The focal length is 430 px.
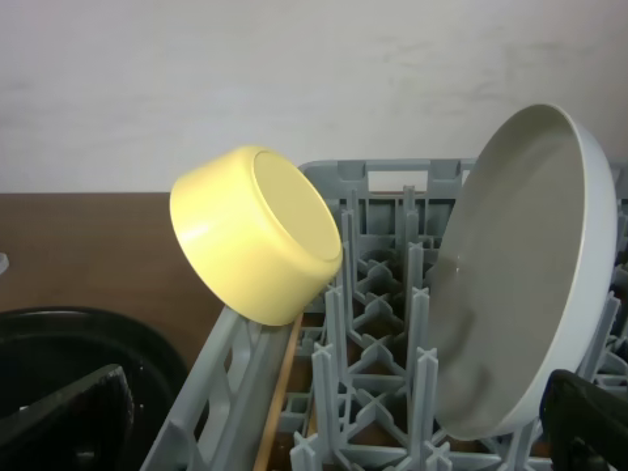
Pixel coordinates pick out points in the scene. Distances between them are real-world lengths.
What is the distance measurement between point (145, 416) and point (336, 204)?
0.871ft

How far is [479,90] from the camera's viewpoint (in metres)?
0.535

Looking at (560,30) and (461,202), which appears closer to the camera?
(461,202)

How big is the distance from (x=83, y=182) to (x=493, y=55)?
24.99 inches

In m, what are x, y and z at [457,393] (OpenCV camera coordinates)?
(0.090, 0.099, 0.262)

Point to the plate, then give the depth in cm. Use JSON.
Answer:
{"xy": [529, 275], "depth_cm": 23.0}

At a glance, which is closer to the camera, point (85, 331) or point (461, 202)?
point (461, 202)

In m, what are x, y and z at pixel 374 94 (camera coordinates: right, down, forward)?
(0.081, -0.186, 0.558)

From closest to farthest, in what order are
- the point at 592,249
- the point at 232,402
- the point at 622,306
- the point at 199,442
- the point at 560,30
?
the point at 592,249
the point at 199,442
the point at 232,402
the point at 622,306
the point at 560,30

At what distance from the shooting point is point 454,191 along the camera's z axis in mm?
443

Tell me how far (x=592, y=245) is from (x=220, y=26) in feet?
1.745

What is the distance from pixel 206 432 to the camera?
0.657ft

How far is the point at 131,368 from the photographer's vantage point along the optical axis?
1.123 ft

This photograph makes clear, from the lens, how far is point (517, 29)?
1.626 ft

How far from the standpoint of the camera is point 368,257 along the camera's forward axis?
43.9 cm

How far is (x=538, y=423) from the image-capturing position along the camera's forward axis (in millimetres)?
234

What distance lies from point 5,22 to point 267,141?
0.388 m

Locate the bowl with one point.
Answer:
[257,236]

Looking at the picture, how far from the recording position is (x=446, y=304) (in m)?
0.312
